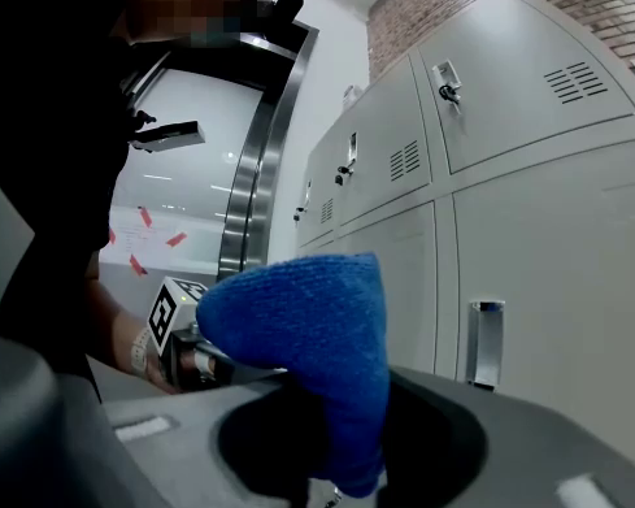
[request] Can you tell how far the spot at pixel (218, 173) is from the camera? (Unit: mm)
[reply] 906 mm
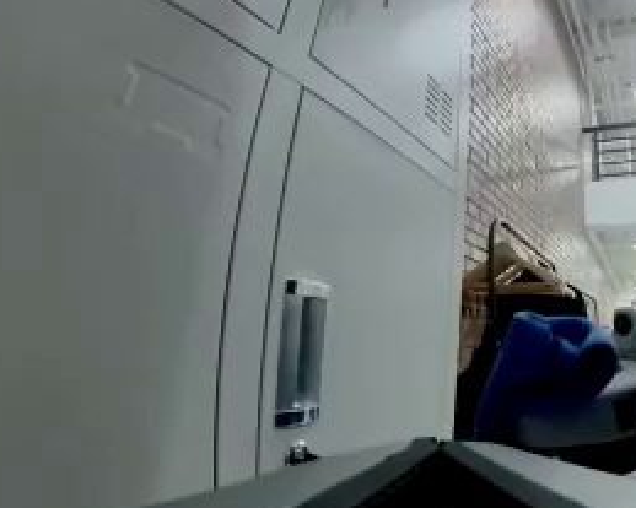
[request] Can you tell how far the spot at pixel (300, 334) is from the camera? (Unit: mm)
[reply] 269 mm
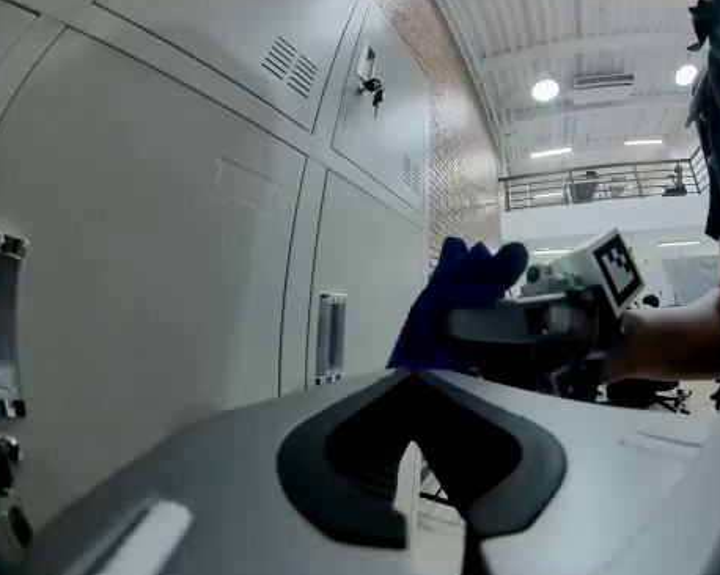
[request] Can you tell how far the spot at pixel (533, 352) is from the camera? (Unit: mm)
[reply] 159 mm
